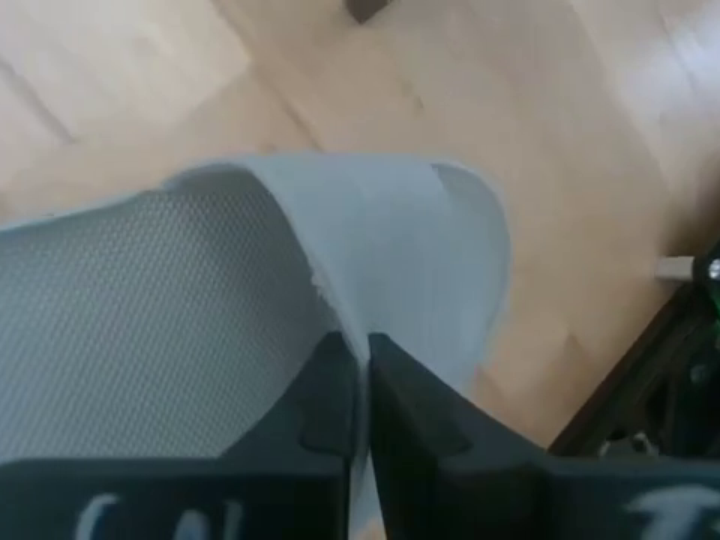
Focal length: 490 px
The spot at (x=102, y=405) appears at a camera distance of 0.140 metres.
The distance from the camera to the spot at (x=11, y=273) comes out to 0.130 metres.
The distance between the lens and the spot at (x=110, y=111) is 0.151 metres.
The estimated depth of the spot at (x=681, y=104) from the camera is 0.259 metres.
